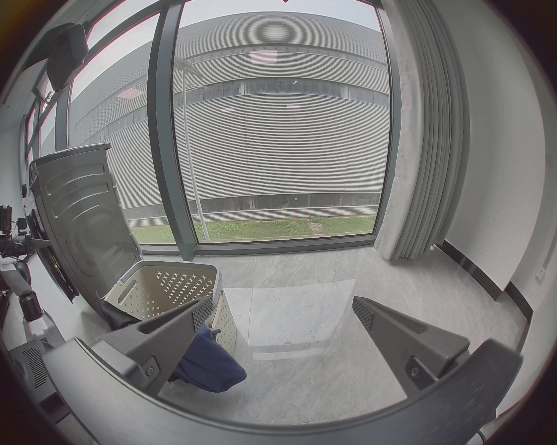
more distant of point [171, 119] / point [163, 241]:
point [163, 241]
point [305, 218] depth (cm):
106.6
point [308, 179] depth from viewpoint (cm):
94.3
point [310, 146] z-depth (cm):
85.1
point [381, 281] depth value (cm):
75.5
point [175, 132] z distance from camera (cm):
73.8
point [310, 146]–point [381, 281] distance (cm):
91.9
